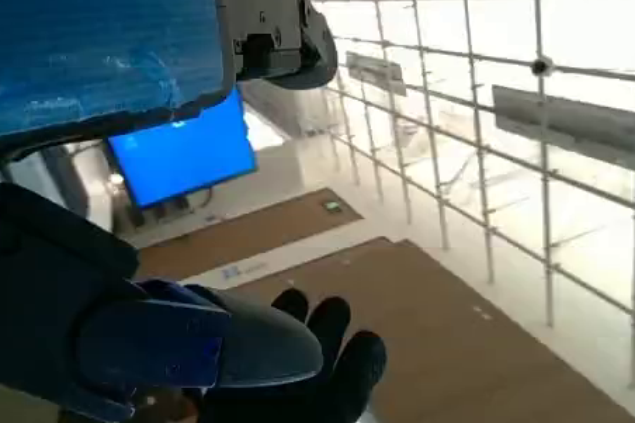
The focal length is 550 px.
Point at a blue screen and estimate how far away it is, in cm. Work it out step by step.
Position in the image: (188, 153)
Opposite edges: (124, 178), (248, 128)
Size in pixels = √((248 − 124)² + (178 − 128)²) = 134 px
Physical size ≈ 33.0 cm
Distance from the camera = focal length × physical size ÷ size in pixels = 550 × 33.0 ÷ 134 = 135.4 cm
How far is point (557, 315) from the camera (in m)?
2.796
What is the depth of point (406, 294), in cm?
308.9
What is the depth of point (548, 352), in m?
2.520
